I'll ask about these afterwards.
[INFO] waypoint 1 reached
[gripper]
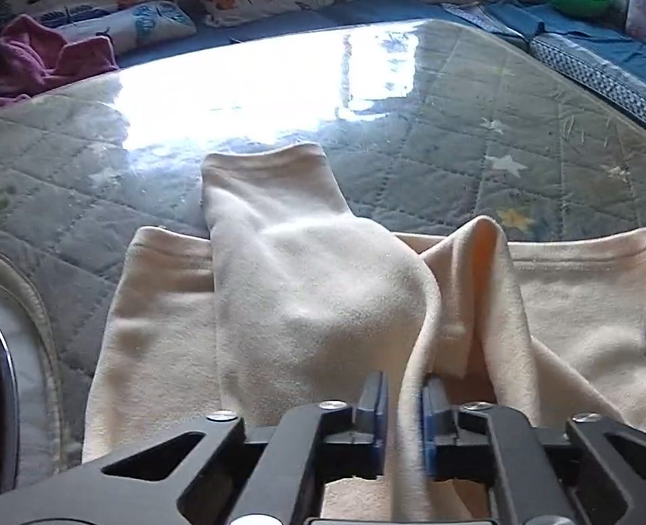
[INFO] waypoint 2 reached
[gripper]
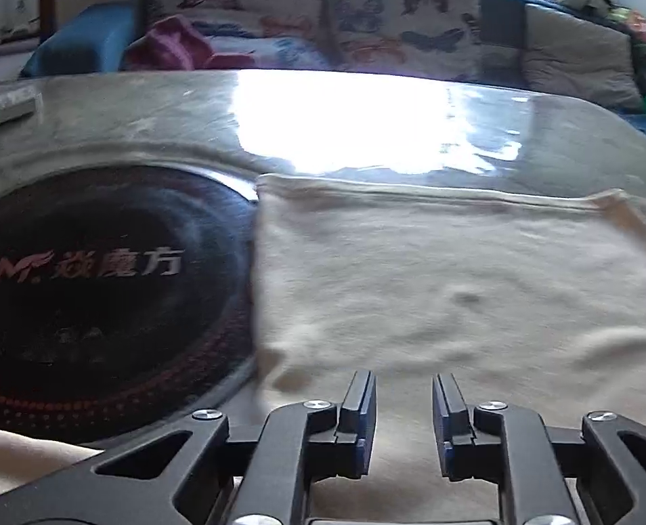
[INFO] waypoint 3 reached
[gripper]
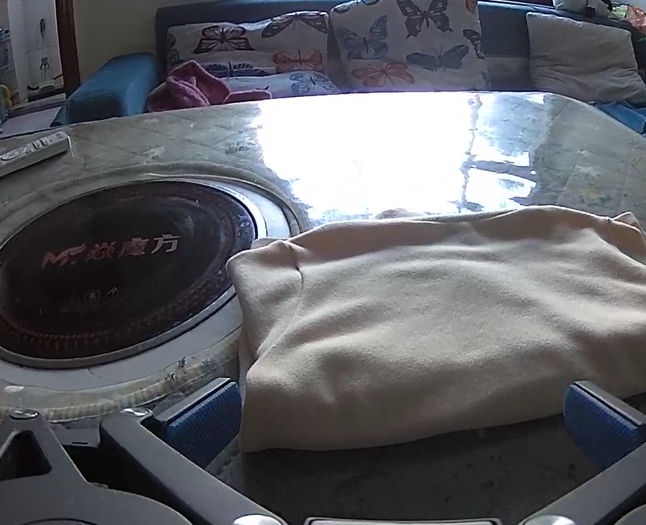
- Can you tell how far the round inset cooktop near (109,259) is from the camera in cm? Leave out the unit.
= 33.8
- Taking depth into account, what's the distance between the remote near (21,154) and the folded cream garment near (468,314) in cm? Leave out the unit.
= 50.4
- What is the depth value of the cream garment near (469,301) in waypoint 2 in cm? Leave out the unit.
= 24.9
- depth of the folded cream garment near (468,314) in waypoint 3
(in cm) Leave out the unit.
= 24.0
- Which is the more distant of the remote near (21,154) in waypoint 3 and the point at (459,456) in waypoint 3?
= remote near (21,154) in waypoint 3
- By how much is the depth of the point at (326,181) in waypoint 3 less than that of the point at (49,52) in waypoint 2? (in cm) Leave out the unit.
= 59.1
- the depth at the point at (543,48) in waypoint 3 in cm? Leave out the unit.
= 189.2
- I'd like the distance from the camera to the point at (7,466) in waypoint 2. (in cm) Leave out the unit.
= 15.4
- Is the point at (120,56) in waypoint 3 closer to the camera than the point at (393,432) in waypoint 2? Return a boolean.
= false
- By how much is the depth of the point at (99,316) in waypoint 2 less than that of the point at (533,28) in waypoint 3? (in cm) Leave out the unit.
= 165.0
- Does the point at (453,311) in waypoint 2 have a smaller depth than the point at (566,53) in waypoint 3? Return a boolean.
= true
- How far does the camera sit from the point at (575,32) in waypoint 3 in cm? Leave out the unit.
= 185.4
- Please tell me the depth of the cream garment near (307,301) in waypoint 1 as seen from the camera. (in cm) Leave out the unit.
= 19.7
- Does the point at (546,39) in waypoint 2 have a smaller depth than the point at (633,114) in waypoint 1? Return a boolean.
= false
